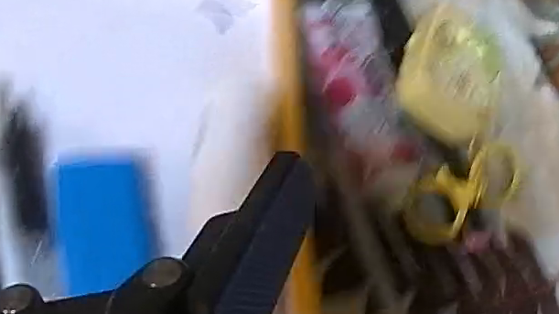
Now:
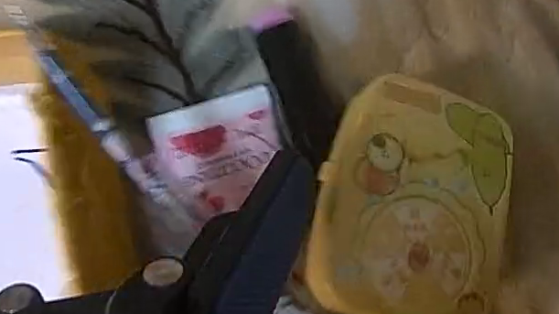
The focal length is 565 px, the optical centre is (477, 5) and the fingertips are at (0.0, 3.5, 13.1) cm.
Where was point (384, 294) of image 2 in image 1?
[443, 95]
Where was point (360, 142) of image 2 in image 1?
[436, 25]
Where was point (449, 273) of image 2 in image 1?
[477, 93]
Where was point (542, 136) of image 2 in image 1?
[514, 67]
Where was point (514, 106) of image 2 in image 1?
[500, 47]
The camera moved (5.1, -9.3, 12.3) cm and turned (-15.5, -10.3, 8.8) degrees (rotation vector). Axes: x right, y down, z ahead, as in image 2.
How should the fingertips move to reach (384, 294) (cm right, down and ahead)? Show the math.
Match in image 1: (443, 95)
Lens distortion: too large to triangulate
Estimated depth ≈ 11.3 cm
Right of the camera ≈ -2.1 cm
Down from the camera ≈ 6.4 cm
Offset = (right, down, depth) − fingertips = (-2.1, 6.4, 11.3) − (0.0, 3.5, 13.1) = (-2.1, 2.9, -1.8) cm
If I closed now, would that point be between the fingertips? no
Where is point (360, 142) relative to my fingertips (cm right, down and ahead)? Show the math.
Match in image 1: (436, 25)
Lens distortion: small
Corrected for the turn = (436, 25) rotated by (15.5, 10.3, -8.8) degrees = (530, -132)
Shift in y = -132 − 142 = -274 px
Pixels from centre = -132 − 5 = -137 px
Depth = (focal length × move down − pixels from centre × move ahead) / shift = (565 × (-9.3) − (-137) × 12.3) / (-274) = (-5254.5 − (-1685.1)) / (-274) = -3569.4 / (-274) = 13.0 cm
Right of the camera ≈ -2.8 cm
Down from the camera ≈ 3.3 cm
Offset = (right, down, depth) − fingertips = (-2.8, 3.3, 13.0) − (0.0, 3.5, 13.1) = (-2.8, -0.2, -0.1) cm
If I closed now, would that point be between the fingertips? maybe
